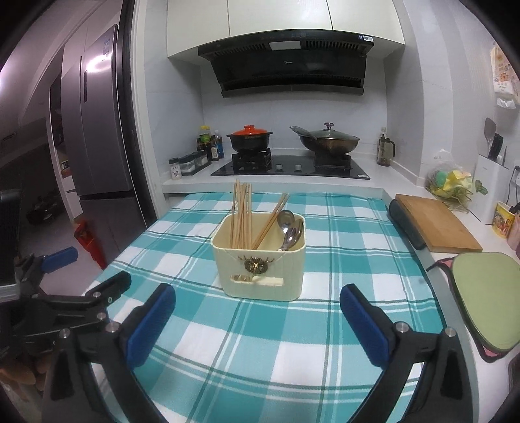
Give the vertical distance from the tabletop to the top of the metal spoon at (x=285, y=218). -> Roughly 12.6 cm.
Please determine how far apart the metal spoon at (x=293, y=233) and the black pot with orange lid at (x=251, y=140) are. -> Roughly 73.1 cm.
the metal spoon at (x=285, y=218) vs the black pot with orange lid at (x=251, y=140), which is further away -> The black pot with orange lid.
